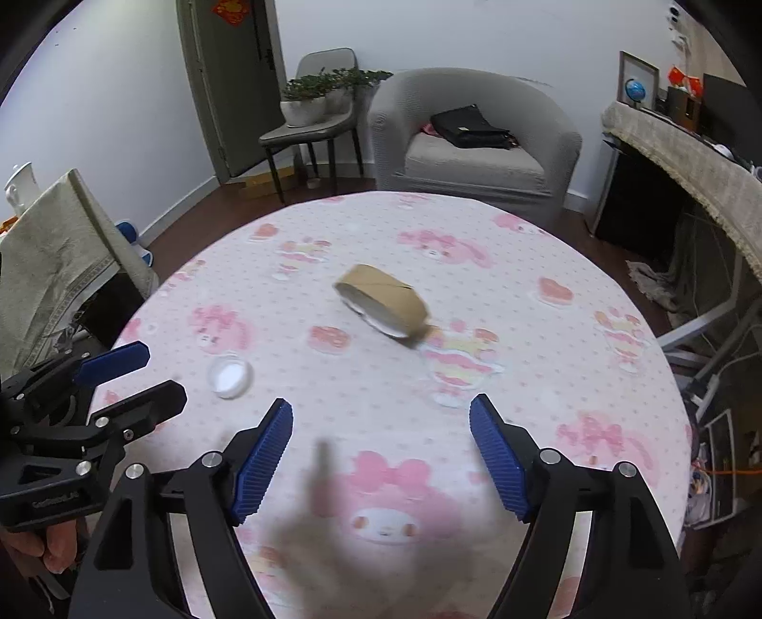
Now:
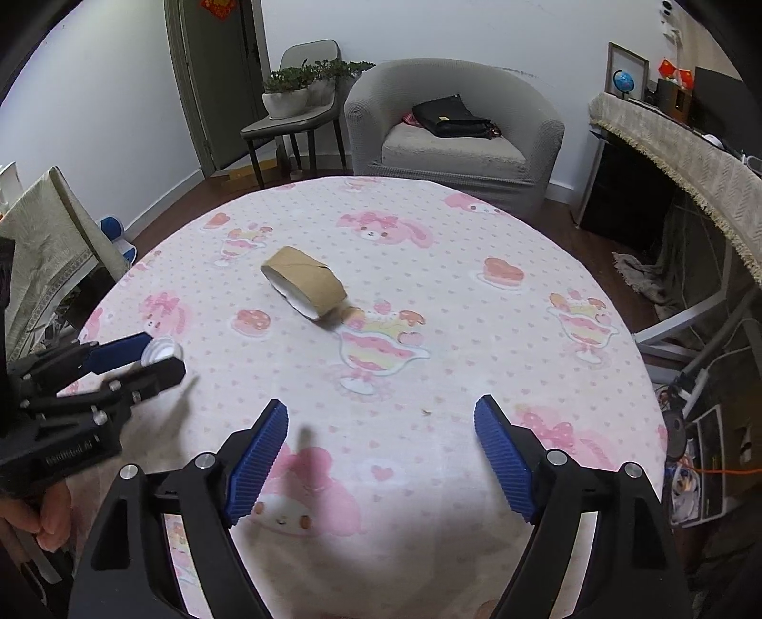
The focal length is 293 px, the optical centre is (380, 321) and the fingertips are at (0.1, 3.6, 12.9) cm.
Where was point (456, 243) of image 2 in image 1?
[511, 263]
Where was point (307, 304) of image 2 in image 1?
[391, 323]
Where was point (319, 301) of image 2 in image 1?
[408, 321]
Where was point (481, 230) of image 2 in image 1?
[531, 251]
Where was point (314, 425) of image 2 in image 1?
[410, 439]
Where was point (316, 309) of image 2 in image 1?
[405, 328]
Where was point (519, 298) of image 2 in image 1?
[571, 316]
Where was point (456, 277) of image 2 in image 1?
[517, 296]
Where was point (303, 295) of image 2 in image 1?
[390, 315]
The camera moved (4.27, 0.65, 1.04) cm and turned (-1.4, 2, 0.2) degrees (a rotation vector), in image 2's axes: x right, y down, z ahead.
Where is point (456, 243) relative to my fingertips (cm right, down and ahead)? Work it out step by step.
In image 1: (511, 263)
Lens distortion: too large to triangulate
Depth ≈ 21.6 cm
Right of the camera ≈ 5.9 cm
Down from the camera ≈ -6.1 cm
From the fingertips = (right, down, depth) - fingertips = (5.9, -6.1, 21.6) - (0.1, 3.6, 12.9) = (5.8, -9.7, 8.7) cm
Between the fingers? no
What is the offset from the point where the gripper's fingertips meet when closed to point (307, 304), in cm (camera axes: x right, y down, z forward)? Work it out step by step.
In image 1: (391, 323)
Lens distortion: small
With the camera's turn undone = (391, 323) rotated by (1.4, -2, -0.2) degrees = (381, 316)
Shift in x = 381 - 307 = 74 px
Pixels from centre = 381 - 380 = 1 px
Depth = (focal length * move right - pixels from centre * move ahead) / shift = (293 * 4.27 - 1 * 1.04) / 74 = (1251.11 - 1.04) / 74 = 1250.07 / 74 = 16.9 cm
Right of the camera = (x - centre x) * depth / focal length = (307 - 380) * 16.9 / 293 = -4.2 cm
Down from the camera = (y - centre y) * depth / focal length = (304 - 321) * 16.9 / 293 = -1.0 cm
From the fingertips = (right, down, depth) - fingertips = (-4.2, -1.0, 16.9) - (0.1, 3.6, 12.9) = (-4.3, -4.6, 4.0) cm
Between the fingers? no
